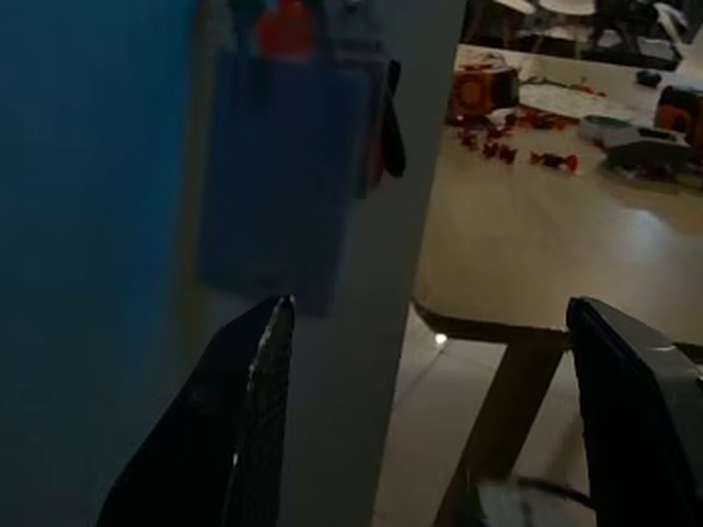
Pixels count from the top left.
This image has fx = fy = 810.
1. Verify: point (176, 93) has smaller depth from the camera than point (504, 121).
yes
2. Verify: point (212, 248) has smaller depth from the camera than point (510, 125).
yes
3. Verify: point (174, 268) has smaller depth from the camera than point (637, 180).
yes
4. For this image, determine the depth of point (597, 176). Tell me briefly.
Point (597, 176) sits 0.935 m from the camera.
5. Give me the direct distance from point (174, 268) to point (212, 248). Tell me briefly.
The actual distance between point (174, 268) and point (212, 248) is close to 0.022 m.
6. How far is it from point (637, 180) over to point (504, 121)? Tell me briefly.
The estimated distance from point (504, 121) to point (637, 180) is 0.200 m.
